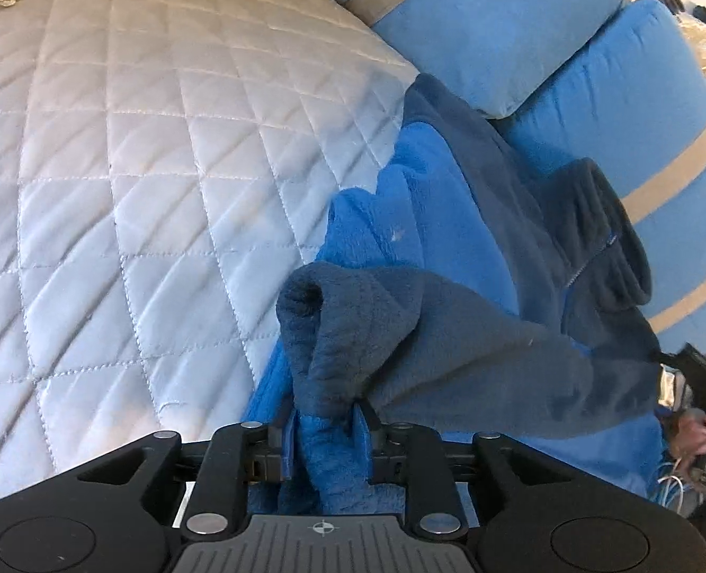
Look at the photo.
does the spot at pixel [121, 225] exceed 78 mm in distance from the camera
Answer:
Yep
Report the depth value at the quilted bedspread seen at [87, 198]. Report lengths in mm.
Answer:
147 mm, roughly.
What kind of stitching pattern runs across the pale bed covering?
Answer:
It has a diamond-like quilted pattern of stitched lines.
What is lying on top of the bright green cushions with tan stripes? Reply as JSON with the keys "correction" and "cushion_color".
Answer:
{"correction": "The cushions with tan stripes are not green.", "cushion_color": "blue"}
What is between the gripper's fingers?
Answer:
The gripper has a bunched-up part of a soft two-tone garment or cloth between its fingers.
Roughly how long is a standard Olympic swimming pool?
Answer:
50 metres
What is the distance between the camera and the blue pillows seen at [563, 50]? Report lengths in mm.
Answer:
I'd say 348 mm.
